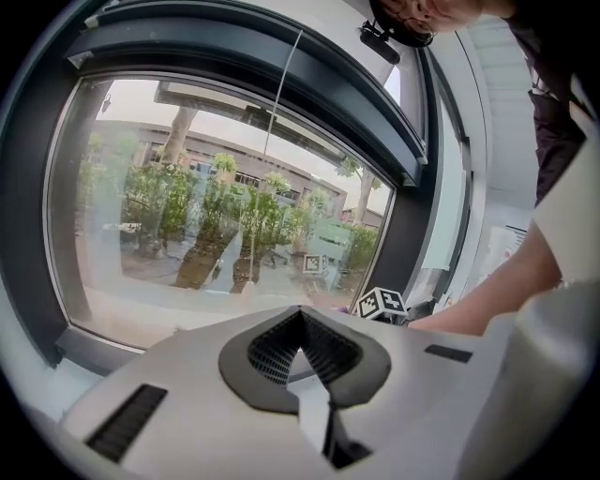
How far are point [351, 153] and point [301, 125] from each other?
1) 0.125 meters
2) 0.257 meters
1) 0.125 meters
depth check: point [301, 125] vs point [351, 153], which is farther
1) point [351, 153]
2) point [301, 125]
1) point [351, 153]
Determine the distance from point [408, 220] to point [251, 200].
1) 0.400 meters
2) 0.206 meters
1) 0.400 meters
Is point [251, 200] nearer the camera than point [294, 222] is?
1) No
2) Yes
2) Yes
